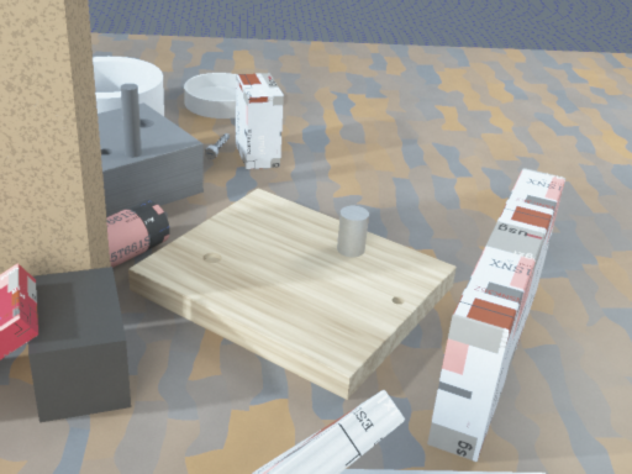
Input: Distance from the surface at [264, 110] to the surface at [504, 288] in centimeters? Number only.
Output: 32
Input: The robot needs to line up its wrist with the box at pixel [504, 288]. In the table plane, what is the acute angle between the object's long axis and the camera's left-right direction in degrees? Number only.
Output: 67
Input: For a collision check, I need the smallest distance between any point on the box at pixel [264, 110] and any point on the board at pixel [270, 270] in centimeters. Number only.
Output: 6
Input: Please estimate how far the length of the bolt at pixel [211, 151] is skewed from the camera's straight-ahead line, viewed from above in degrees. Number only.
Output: 14
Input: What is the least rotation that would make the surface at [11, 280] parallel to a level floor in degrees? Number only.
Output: 30
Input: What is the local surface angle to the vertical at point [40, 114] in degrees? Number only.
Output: 0
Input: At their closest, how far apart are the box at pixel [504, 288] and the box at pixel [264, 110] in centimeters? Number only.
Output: 22
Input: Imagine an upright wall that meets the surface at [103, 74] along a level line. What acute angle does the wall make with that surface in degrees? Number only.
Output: 0
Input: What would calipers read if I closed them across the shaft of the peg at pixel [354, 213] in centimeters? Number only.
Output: 2
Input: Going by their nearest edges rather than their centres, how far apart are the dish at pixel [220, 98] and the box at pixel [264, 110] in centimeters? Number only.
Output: 6
